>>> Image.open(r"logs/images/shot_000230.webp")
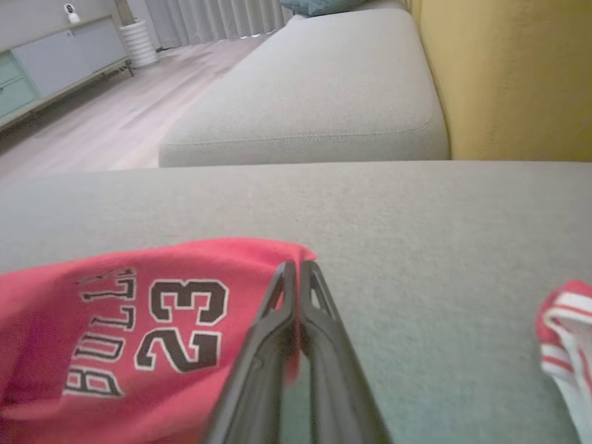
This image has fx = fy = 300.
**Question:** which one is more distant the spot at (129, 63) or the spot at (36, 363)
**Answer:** the spot at (129, 63)

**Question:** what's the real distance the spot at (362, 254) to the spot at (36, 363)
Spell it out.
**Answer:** twenty-one centimetres

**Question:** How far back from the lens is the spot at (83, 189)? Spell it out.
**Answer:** forty-three centimetres

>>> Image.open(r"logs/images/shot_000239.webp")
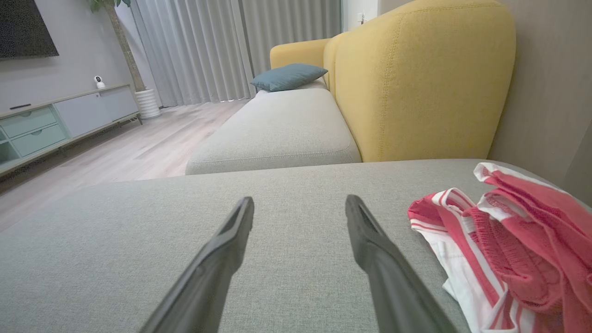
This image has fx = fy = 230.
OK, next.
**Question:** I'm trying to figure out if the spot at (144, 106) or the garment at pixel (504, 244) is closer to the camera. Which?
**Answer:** the garment at pixel (504, 244)

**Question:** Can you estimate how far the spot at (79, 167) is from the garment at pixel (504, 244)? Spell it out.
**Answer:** two hundred fifty-one centimetres

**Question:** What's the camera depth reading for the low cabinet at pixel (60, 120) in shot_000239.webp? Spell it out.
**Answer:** one hundred ninety centimetres

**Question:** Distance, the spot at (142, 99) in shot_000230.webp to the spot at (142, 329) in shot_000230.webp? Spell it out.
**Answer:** two hundred forty-eight centimetres

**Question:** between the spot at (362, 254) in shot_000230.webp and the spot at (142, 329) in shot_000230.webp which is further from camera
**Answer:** the spot at (362, 254) in shot_000230.webp

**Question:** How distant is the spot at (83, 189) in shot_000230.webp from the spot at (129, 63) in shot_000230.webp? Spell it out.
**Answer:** three hundred ten centimetres

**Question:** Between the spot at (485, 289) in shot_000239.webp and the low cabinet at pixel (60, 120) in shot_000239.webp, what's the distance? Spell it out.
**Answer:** two hundred eighty-eight centimetres

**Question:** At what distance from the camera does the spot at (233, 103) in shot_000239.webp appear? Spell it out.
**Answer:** three hundred forty-eight centimetres

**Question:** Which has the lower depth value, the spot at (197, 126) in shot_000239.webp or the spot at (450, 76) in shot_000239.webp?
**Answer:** the spot at (450, 76) in shot_000239.webp

